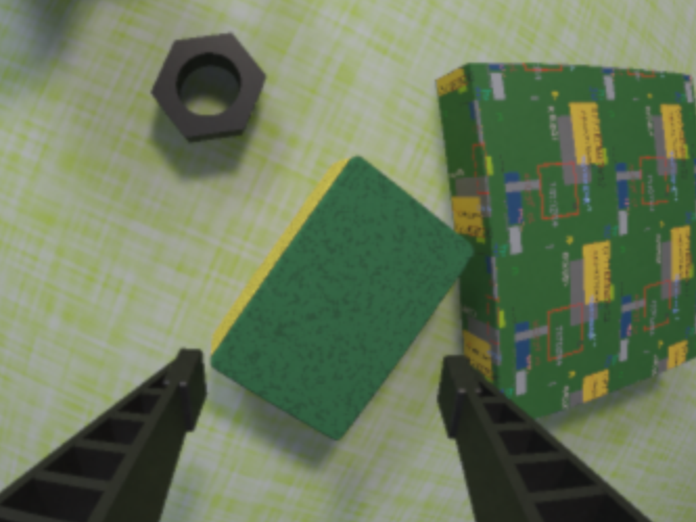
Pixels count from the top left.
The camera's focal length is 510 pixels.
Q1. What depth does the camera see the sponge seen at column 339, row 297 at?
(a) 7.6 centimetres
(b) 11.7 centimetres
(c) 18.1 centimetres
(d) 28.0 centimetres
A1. (c) 18.1 centimetres

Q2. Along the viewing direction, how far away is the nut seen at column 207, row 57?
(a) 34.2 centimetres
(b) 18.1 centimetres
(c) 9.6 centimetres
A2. (b) 18.1 centimetres

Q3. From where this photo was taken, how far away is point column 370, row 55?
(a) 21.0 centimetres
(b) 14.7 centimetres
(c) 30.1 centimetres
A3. (a) 21.0 centimetres

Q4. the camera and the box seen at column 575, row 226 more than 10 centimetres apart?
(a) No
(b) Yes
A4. (b) Yes

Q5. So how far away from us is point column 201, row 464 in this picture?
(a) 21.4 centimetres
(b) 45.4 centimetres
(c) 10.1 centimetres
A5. (a) 21.4 centimetres

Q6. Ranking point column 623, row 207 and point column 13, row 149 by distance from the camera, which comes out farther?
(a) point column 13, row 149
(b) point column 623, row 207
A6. (b) point column 623, row 207

